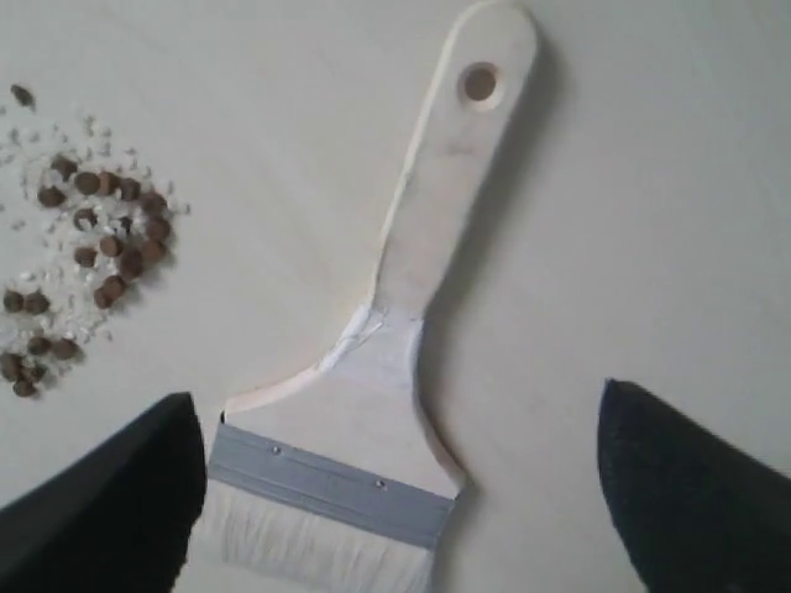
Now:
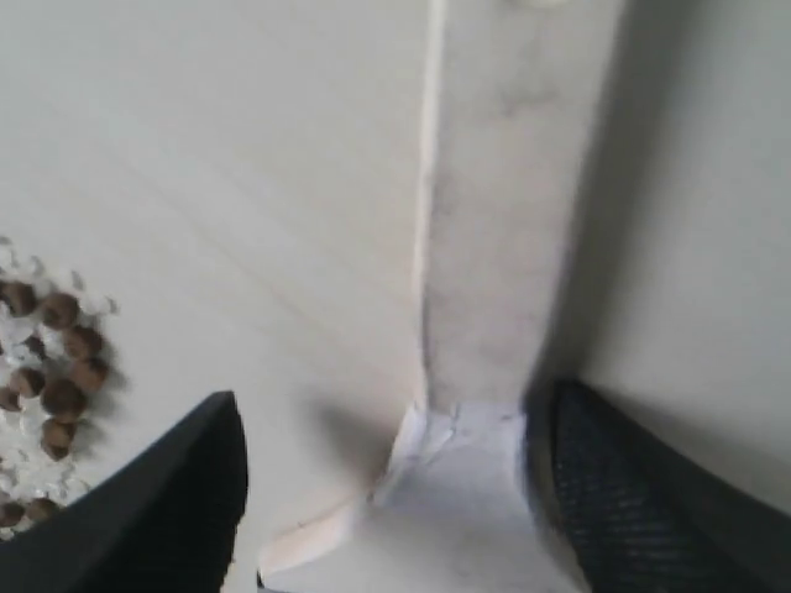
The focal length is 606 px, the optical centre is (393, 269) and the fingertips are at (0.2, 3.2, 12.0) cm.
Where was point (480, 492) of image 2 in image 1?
[387, 366]
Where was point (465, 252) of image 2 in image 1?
[415, 217]
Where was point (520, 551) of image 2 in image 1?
[400, 410]
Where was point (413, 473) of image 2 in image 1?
[351, 347]
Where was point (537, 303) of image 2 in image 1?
[444, 254]
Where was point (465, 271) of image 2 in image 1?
[412, 227]
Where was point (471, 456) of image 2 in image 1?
[388, 341]
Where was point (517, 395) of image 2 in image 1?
[421, 307]
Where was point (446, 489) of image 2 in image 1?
[368, 361]
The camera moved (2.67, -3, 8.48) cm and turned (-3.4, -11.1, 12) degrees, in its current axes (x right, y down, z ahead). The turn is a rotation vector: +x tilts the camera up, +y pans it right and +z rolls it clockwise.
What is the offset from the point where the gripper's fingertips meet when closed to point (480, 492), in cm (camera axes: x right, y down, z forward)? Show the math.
In image 1: (387, 366)
Lens distortion: small
With the camera's turn undone = (387, 366) rotated by (3.4, 11.1, -12) degrees = (521, 318)
Parallax in y = 318 - 492 = -174 px
Pixels from centre = 318 - 269 = 49 px
Depth = (focal length * move down - pixels from centre * move ahead) / parallax = (606 * (-3) - 49 * 8.48) / (-174) = (-1818 - 415.52) / (-174) = -2233.52 / (-174) = 12.8 cm
Right of the camera = (x - centre x) * depth / focal length = (480 - 393) * 12.8 / 606 = 1.8 cm
Down from the camera = (y - centre y) * depth / focal length = (492 - 269) * 12.8 / 606 = 4.7 cm
From the fingertips = (right, down, depth) - fingertips = (1.8, 4.7, 12.8) - (0.2, 3.2, 12.0) = (1.6, 1.5, 0.8) cm
Between the fingers? maybe
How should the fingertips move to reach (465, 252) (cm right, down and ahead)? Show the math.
In image 1: (415, 217)
Lens distortion: small
With the camera's turn undone = (415, 217) rotated by (3.4, 11.1, -12) degrees = (519, 163)
Parallax in y = 163 - 252 = -89 px
Pixels from centre = 163 - 269 = -106 px
Depth = (focal length * move down - pixels from centre * move ahead) / parallax = (606 * (-3) - (-106) * 8.48) / (-89) = (-1818 - (-898.88)) / (-89) = -919.12 / (-89) = 10.3 cm
Right of the camera = (x - centre x) * depth / focal length = (465 - 393) * 10.3 / 606 = 1.2 cm
Down from the camera = (y - centre y) * depth / focal length = (252 - 269) * 10.3 / 606 = -0.3 cm
From the fingertips = (right, down, depth) - fingertips = (1.2, -0.3, 10.3) - (0.2, 3.2, 12.0) = (1.0, -3.5, -1.7) cm
Between the fingers? no
